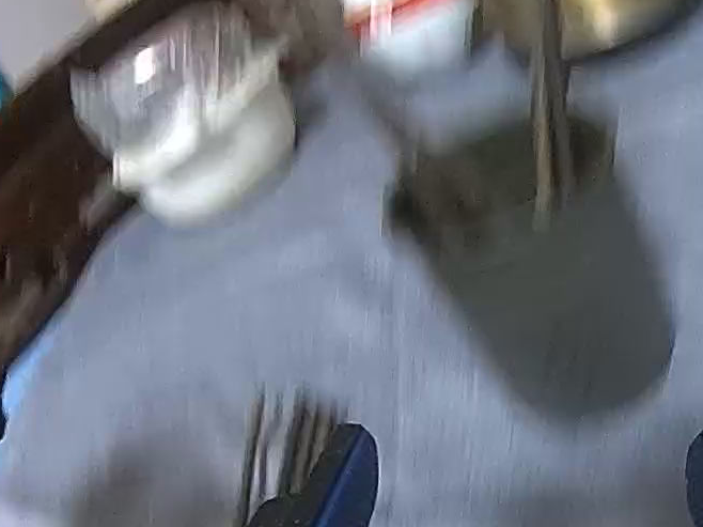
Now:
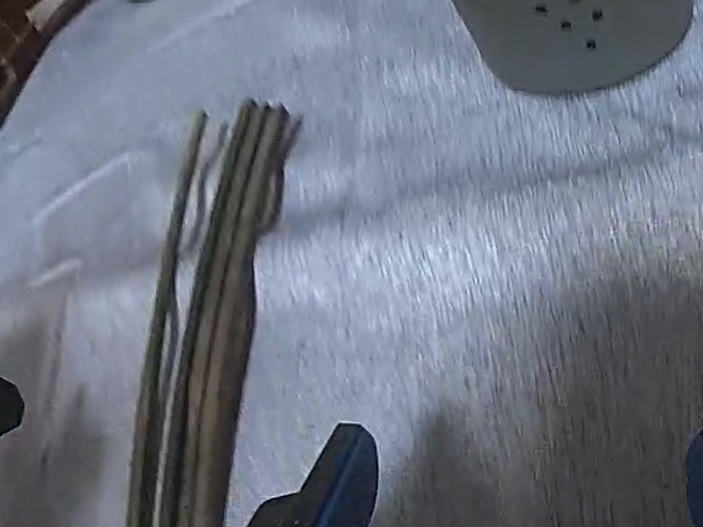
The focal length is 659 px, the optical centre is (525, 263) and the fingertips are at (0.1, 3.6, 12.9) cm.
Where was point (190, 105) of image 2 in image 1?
[244, 362]
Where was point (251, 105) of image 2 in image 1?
[305, 392]
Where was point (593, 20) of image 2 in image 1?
[588, 375]
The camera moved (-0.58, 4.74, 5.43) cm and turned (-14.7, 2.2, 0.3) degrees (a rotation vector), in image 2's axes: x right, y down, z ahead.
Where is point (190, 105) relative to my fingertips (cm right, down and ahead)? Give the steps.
Match in image 1: (244, 362)
Lens distortion: too large to triangulate
Depth ≈ 28.6 cm
Right of the camera ≈ -16.4 cm
Down from the camera ≈ -7.7 cm
Offset = (right, down, depth) − fingertips = (-16.4, -7.7, 28.6) − (0.1, 3.6, 12.9) = (-16.5, -11.3, 15.7) cm
Would the fingertips close on that exact spot? no
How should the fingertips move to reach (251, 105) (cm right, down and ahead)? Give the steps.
Match in image 1: (305, 392)
Lens distortion: too large to triangulate
Depth ≈ 23.6 cm
Right of the camera ≈ -10.7 cm
Down from the camera ≈ -6.2 cm
Offset = (right, down, depth) − fingertips = (-10.7, -6.2, 23.6) − (0.1, 3.6, 12.9) = (-10.8, -9.8, 10.7) cm
Would the fingertips close on that exact spot? no
